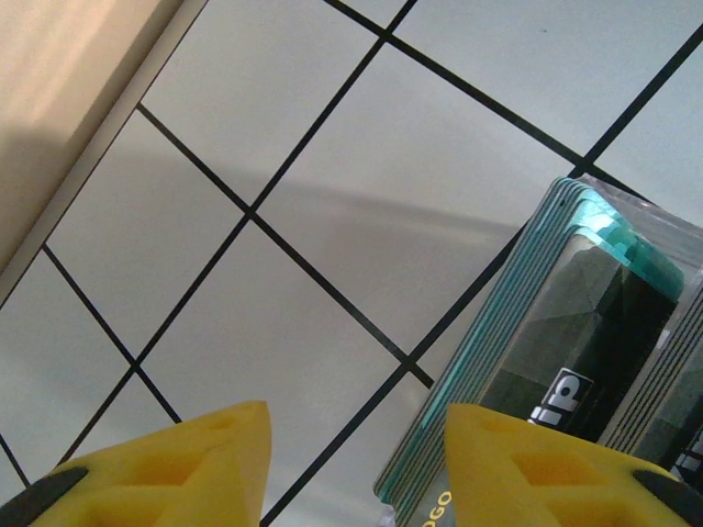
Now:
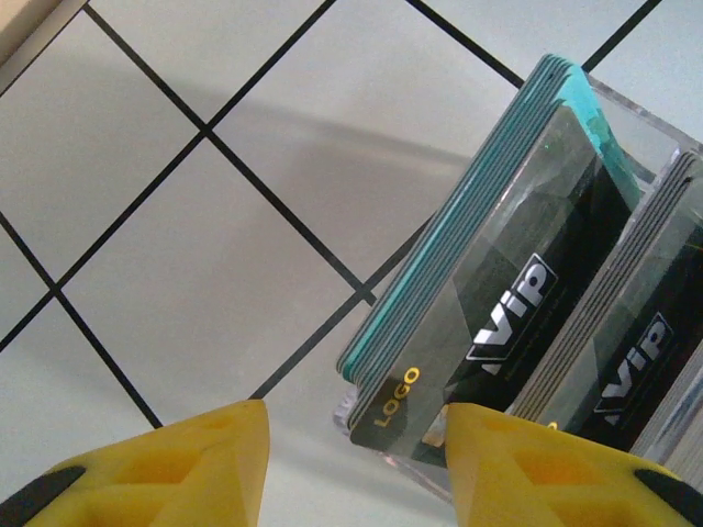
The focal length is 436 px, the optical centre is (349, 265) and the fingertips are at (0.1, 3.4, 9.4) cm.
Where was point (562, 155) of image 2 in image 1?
[582, 276]
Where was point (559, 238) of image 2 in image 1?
[590, 346]
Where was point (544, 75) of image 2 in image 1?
[555, 201]
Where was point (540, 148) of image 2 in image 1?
[558, 275]
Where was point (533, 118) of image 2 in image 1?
[547, 245]
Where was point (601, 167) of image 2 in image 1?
[629, 273]
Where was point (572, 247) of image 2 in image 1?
[607, 351]
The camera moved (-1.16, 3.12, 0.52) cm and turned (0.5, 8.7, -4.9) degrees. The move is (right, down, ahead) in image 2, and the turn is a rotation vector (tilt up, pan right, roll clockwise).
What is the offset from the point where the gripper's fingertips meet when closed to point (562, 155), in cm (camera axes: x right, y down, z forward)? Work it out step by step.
Same point in image 1: (582, 276)
Lens distortion: small
Corrected for the turn = (582, 276) rotated by (-0.5, -8.7, 4.9) degrees = (501, 295)
Shift in y = 295 - 155 = 140 px
Pixels from centre = 295 - 265 = 30 px
Depth = (focal length * move down - pixels from centre * move ahead) / shift = (436 * 3.12 - 30 * 0.52) / 140 = (1360.32 - 15.6) / 140 = 1344.72 / 140 = 9.6 cm
Right of the camera = (x - centre x) * depth / focal length = (562 - 349) * 9.6 / 436 = 4.7 cm
Down from the camera = (y - centre y) * depth / focal length = (155 - 265) * 9.6 / 436 = -2.4 cm
Offset = (right, down, depth) - fingertips = (4.7, -2.4, 9.6) - (0.1, 3.4, 9.4) = (4.6, -5.8, 0.2) cm
Between the fingers? no
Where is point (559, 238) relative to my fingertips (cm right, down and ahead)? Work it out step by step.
Same point in image 1: (590, 346)
Lens distortion: small
Corrected for the turn = (590, 346) rotated by (-0.5, -8.7, 4.9) degrees = (503, 361)
Shift in y = 361 - 238 = 123 px
Pixels from centre = 361 - 265 = 96 px
Depth = (focal length * move down - pixels from centre * move ahead) / shift = (436 * 3.12 - 96 * 0.52) / 123 = (1360.32 - 49.92) / 123 = 1310.4 / 123 = 10.7 cm
Right of the camera = (x - centre x) * depth / focal length = (559 - 349) * 10.7 / 436 = 5.2 cm
Down from the camera = (y - centre y) * depth / focal length = (238 - 265) * 10.7 / 436 = -0.7 cm
Offset = (right, down, depth) - fingertips = (5.2, -0.7, 10.7) - (0.1, 3.4, 9.4) = (5.1, -4.1, 1.3) cm
Between the fingers? no
